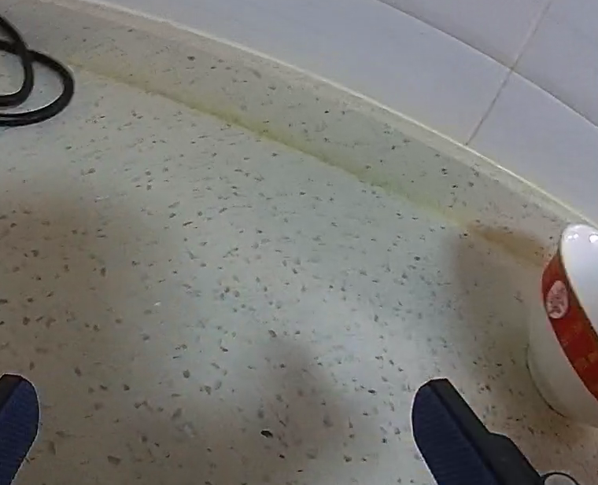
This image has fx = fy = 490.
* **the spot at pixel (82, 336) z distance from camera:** 149 mm.
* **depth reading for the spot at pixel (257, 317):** 183 mm.
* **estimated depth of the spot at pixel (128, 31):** 245 mm.
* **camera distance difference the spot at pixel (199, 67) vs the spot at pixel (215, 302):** 74 mm.
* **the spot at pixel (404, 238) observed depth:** 253 mm.
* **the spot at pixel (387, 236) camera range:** 249 mm.
